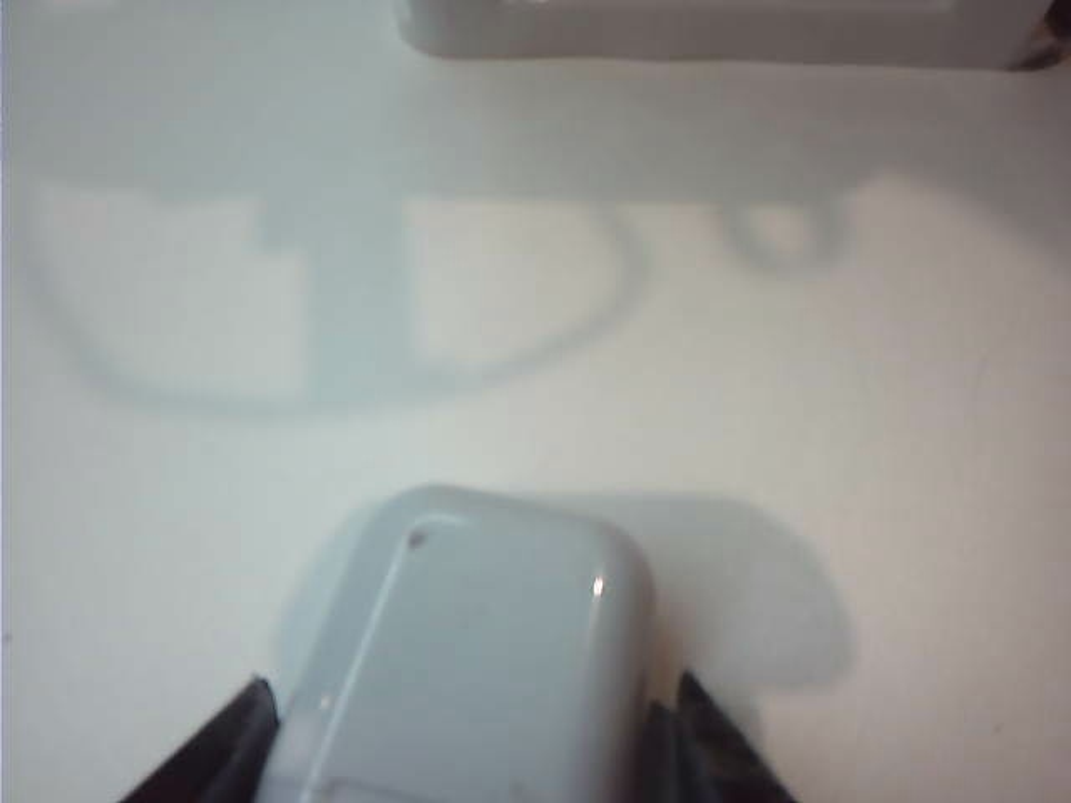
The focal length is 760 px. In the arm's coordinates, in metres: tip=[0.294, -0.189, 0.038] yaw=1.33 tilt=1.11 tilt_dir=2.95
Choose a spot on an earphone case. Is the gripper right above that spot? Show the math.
Earphone case: pixel (477, 646)
Going straight down, the gripper lands at: (475, 708)
Error right in the picture ≈ 0.001 m
Error up in the picture ≈ 0.005 m
Picture right, in the arm's axes = (cos(yaw), sin(yaw)) = (cos(1.33), sin(1.33)) = (0.238, 0.971)
Picture up, in the arm's axes = (-sin(yaw), cos(yaw)) = (-0.971, 0.238)
Move = error right · picture right + error up · picture up = 0.001 · (0.238, 0.971) + 0.005 · (-0.971, 0.238) = (-0.005, 0.002) m
New position = tip + move = (0.294, -0.189) + (-0.005, 0.002) = (0.289, -0.187) m
Distance to move = √((-0.005)² + 0.002²) = 0.005 m
Lined up (within 0.02 m)? 0.005 < 0.02, so yes
